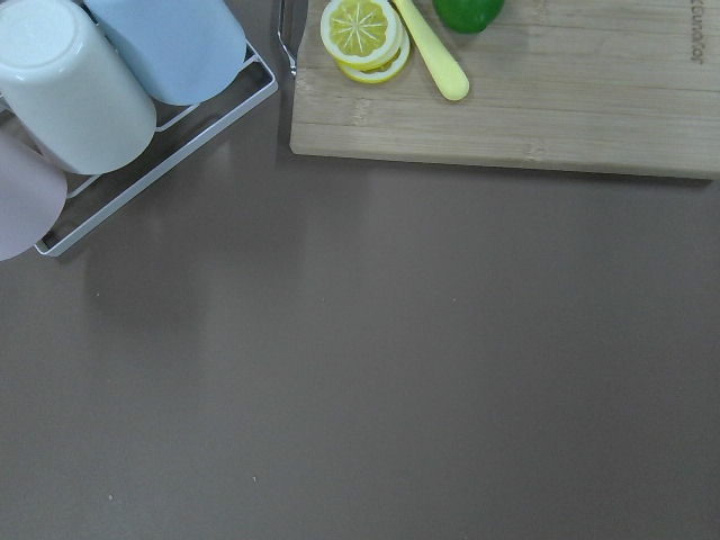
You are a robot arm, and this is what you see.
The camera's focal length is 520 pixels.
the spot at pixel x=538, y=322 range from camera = 40 cm.
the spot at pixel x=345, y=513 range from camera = 39 cm.
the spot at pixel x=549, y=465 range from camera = 39 cm.
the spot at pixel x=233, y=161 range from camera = 42 cm.
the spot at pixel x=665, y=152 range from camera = 39 cm.
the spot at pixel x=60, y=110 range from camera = 28 cm.
